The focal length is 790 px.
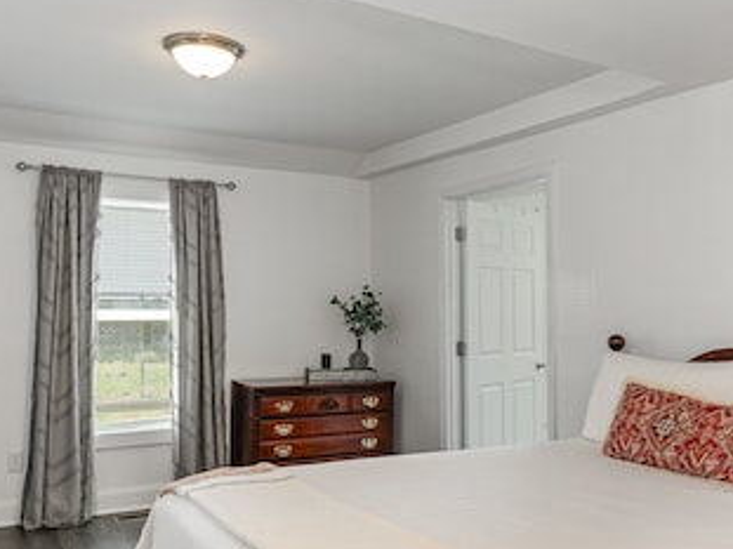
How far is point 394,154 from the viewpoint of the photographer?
5263 mm

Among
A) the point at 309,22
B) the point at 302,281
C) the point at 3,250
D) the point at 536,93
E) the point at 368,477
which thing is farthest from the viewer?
the point at 302,281

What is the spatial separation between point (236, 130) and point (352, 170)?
3.50ft

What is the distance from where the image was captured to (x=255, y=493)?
2.28 meters

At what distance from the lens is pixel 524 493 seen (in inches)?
92.4

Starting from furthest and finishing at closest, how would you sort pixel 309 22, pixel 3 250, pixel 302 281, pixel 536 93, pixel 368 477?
pixel 302 281 > pixel 3 250 > pixel 536 93 > pixel 309 22 > pixel 368 477

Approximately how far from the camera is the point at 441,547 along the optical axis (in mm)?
1720

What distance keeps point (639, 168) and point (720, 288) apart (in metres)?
0.71

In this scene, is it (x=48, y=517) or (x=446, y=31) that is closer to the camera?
(x=446, y=31)

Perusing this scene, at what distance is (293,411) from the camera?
492cm

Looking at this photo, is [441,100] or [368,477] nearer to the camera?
[368,477]

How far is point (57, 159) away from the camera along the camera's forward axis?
4907 mm

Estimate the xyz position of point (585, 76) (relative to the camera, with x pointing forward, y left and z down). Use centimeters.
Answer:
(368, -102, -91)

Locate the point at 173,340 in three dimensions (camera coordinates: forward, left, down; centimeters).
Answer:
(516, 124, 43)

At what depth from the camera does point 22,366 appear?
478 centimetres

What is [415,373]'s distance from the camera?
5310mm

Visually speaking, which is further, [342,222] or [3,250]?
[342,222]

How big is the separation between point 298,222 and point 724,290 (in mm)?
3130

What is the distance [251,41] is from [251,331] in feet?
8.32

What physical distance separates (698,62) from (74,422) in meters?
3.84

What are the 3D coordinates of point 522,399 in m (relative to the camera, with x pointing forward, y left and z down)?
(5.26, -1.05, 0.85)

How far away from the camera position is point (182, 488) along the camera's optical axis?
2399mm

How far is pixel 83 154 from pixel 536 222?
2963 mm
